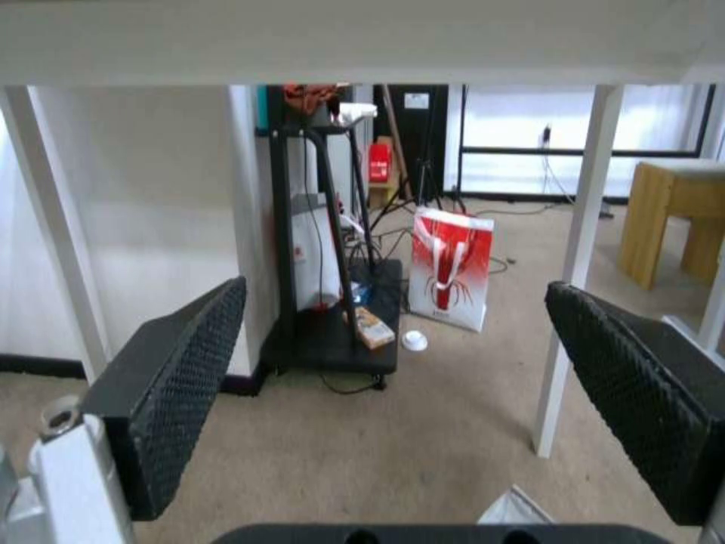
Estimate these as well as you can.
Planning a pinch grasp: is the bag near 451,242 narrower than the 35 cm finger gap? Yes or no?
Yes

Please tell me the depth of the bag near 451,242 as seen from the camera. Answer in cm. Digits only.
131

